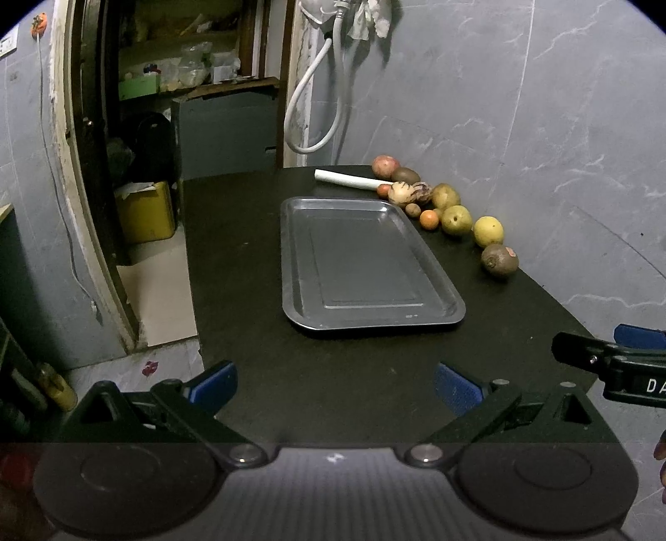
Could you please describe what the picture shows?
The picture shows a dark work surface holding a rectangular tray and a row of assorted produce, with robotic gripper parts in the foreground and a cluttered room visible through a doorway.
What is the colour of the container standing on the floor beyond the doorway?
The container is yellow.
Check whether the distance from the camera to the green pear at x=456, y=220 exceeds 0.3m. (yes/no)
yes
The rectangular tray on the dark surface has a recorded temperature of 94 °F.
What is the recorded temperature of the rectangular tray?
94 °F
Nearer to camera: the white tube at x=347, y=179, or the yellow bin at x=145, y=212?
the white tube
what is distance between the yellow citrus at x=488, y=231 and the red apple at x=383, y=166
~0.302m
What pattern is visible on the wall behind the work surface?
Pale, marble-like veining
